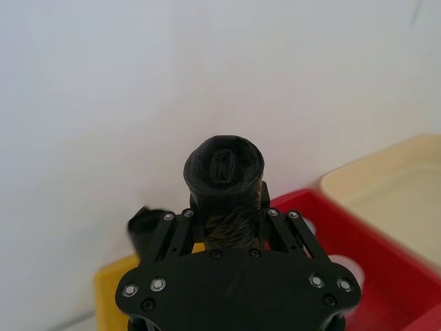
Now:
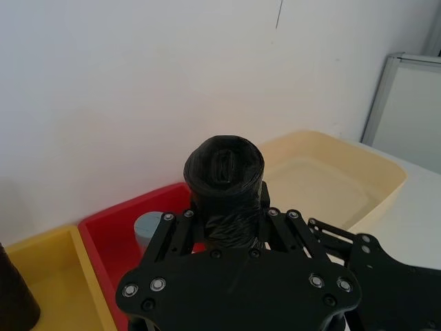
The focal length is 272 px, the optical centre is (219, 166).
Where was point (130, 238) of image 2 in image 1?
hidden
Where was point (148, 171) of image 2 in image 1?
[277, 177]
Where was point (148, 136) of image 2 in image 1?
[281, 142]
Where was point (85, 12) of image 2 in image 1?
[247, 28]
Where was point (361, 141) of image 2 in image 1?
out of view
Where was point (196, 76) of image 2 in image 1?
[327, 81]
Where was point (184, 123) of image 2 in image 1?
[312, 128]
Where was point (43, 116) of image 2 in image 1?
[203, 126]
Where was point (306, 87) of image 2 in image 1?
[432, 84]
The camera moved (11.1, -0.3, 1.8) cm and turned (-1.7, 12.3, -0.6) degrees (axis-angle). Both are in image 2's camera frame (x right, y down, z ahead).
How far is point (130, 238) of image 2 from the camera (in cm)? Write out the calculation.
Same point in image 1: hidden, so can't triangulate
Estimated depth ~ 45.3 cm
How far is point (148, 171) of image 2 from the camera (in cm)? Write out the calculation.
Same point in image 1: (277, 177)
Lens distortion: small
With the camera's turn undone = (277, 177) rotated by (1.7, -12.3, 0.6) degrees = (218, 169)
Disparity in x = 218 - 148 = 70 px
Pixels from centre = 218 - 219 = -1 px
Depth = (focal length * move right - pixels from centre * move ahead) / disparity = (272 * 11.1 - (-1) * 1.8) / 70 = (3019.2 - (-1.8)) / 70 = 3021 / 70 = 43.2 cm
